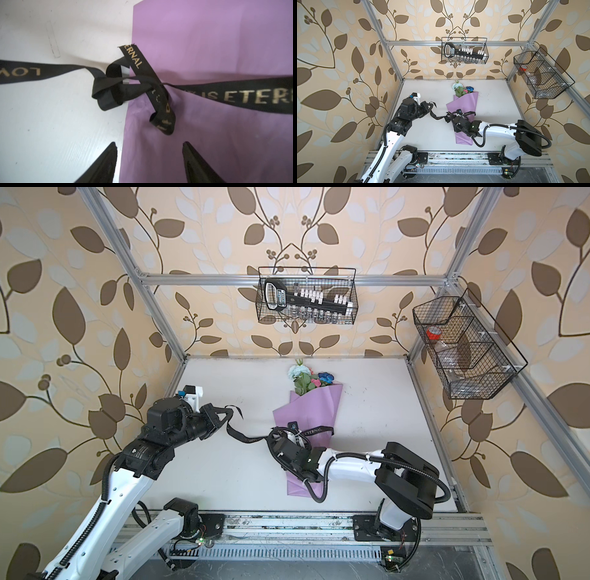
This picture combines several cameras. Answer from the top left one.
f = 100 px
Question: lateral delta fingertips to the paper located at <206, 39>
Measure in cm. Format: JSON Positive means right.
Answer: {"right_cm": 6.4}

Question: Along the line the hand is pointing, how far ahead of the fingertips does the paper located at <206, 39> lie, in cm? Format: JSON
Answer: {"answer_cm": 6.3}

